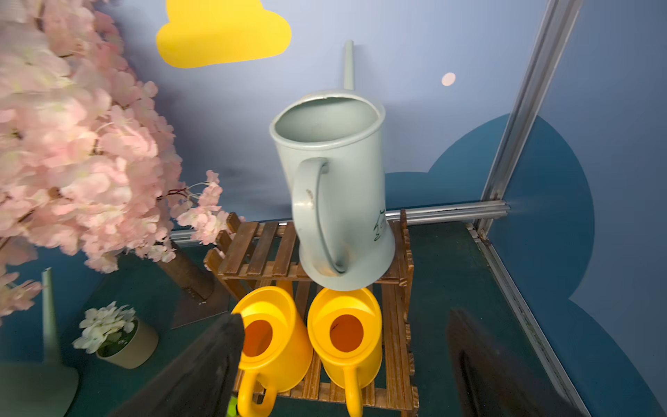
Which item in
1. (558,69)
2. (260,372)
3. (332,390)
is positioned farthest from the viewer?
(558,69)

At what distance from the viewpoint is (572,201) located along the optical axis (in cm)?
41.7

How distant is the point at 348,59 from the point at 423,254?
1.638ft

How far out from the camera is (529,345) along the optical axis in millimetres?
473

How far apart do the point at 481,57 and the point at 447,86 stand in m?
0.069

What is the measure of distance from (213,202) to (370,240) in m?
0.293

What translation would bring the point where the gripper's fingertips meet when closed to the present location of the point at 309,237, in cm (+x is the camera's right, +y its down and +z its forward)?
(-1.9, -2.3, 8.3)

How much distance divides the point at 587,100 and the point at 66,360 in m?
1.207

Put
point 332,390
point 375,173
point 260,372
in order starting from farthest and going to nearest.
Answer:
point 332,390, point 260,372, point 375,173

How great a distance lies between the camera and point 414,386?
1.078 feet

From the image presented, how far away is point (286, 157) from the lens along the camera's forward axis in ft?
0.668

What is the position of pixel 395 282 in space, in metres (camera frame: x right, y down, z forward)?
(0.089, 0.111, 0.332)

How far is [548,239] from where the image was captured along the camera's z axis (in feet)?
1.577

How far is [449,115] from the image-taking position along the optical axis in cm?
51.7

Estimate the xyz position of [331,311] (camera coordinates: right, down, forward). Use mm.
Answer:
(-3, 137, 304)

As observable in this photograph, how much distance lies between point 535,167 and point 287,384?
603mm

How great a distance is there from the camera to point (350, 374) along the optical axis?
26.2 centimetres

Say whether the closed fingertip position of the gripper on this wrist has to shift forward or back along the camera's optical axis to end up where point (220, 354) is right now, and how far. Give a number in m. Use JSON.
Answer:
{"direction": "back", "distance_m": 0.019}

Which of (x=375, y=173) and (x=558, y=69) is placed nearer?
(x=375, y=173)

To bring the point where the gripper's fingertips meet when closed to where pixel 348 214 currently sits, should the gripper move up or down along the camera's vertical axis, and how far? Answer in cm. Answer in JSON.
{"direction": "up", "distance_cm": 3.5}

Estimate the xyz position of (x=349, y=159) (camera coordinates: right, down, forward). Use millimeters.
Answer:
(14, -32, 207)

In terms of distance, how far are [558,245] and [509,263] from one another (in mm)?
172

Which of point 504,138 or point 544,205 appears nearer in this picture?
point 544,205

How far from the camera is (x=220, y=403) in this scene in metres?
0.079

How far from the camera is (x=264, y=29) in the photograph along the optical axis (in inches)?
16.04

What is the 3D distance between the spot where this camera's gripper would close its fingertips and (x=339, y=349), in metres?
0.222

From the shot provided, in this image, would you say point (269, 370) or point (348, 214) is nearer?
point (348, 214)
